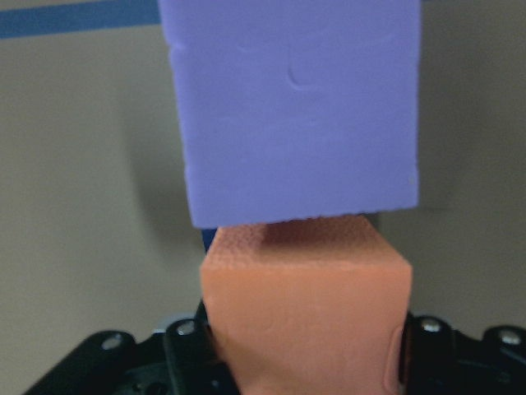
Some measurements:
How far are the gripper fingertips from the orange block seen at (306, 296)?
5.3 cm

